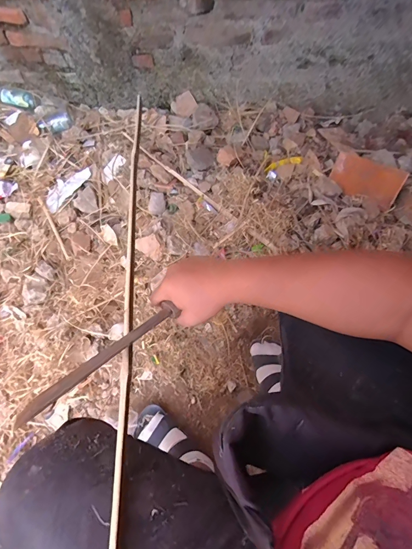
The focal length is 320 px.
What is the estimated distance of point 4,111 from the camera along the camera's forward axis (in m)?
1.19

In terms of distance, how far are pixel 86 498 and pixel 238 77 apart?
123.6 cm

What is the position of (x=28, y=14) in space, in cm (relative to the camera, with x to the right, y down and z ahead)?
(-55.9, -81.8, 98.8)

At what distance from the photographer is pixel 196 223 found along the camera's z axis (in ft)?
3.10

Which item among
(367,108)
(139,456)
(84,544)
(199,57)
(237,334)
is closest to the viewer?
(84,544)

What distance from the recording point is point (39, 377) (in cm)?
76.5

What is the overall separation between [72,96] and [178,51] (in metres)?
0.45

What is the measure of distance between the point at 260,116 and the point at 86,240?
74.2cm

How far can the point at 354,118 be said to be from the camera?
116.6 cm

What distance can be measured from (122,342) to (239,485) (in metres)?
0.21

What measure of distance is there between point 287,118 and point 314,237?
1.733 ft

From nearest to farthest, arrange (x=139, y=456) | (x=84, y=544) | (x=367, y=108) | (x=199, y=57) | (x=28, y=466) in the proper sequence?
1. (x=84, y=544)
2. (x=28, y=466)
3. (x=139, y=456)
4. (x=199, y=57)
5. (x=367, y=108)

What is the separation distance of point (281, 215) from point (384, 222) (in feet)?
1.07

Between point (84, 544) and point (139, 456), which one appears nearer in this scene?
point (84, 544)

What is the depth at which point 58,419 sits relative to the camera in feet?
2.46

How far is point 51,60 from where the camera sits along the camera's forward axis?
3.585 ft

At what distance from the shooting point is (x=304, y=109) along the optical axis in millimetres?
1163

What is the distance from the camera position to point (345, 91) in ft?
3.80

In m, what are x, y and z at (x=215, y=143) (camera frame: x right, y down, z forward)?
(0.036, -0.473, 1.139)

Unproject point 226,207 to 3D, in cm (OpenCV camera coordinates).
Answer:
(6.1, -20.1, 95.0)

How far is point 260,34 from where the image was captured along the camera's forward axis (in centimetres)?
102.2

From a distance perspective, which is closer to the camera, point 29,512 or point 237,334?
point 29,512

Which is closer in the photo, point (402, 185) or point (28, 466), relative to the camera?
point (28, 466)
